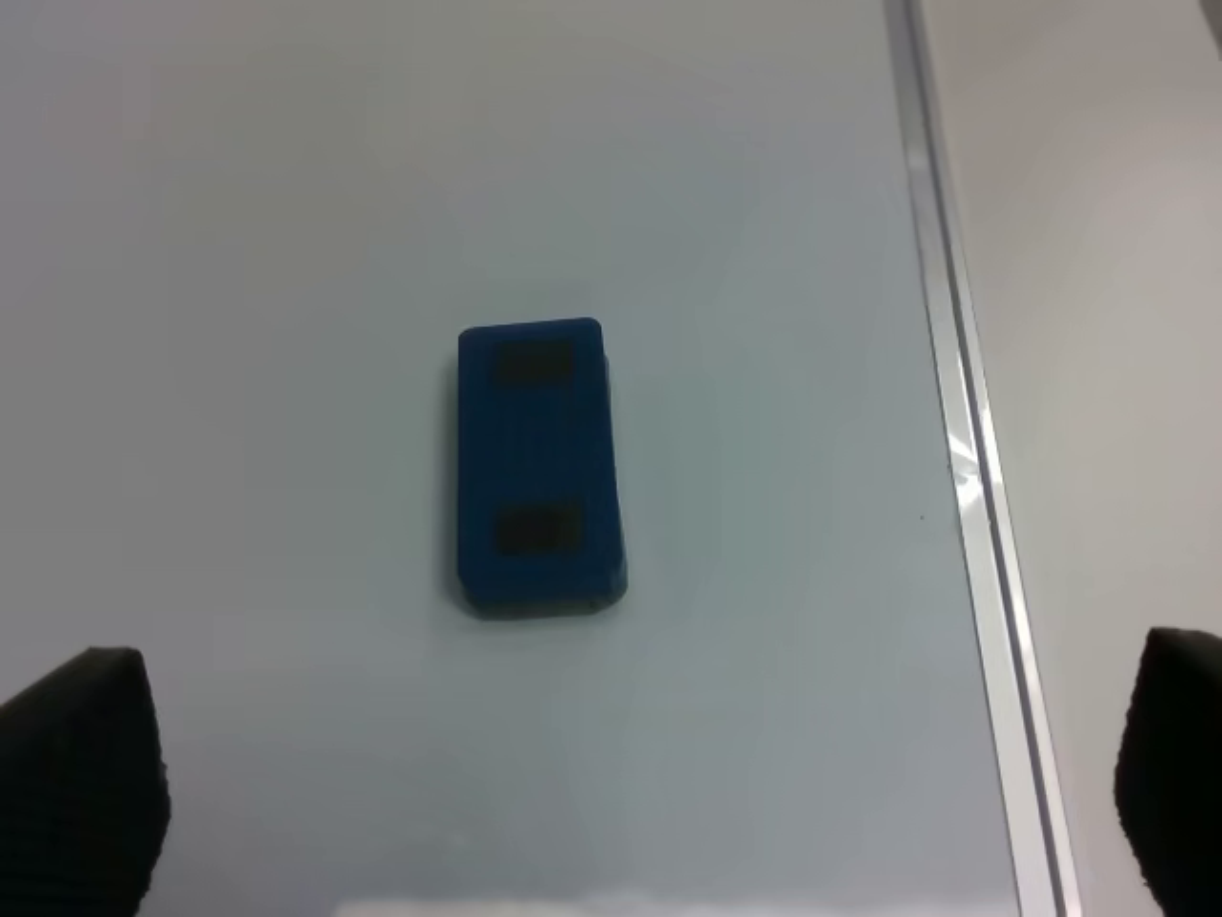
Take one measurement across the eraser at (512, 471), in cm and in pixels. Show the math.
Real span ≈ 5.4 cm
Edges: (456, 476), (614, 462)
Apparent span = √((614 − 456)² + (476 − 462)²) = 159 px
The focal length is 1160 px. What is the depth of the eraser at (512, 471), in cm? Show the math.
Depth = focal length × real span ÷ apparent span = 1160 × 5.4 ÷ 159 = 39.4 cm
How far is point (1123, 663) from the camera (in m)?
0.39
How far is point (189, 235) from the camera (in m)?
0.51
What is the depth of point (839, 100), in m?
0.55
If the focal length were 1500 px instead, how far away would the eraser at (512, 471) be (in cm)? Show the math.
Depth = focal length × real span ÷ apparent span = 1500 × 5.4 ÷ 159 = 50.9 cm
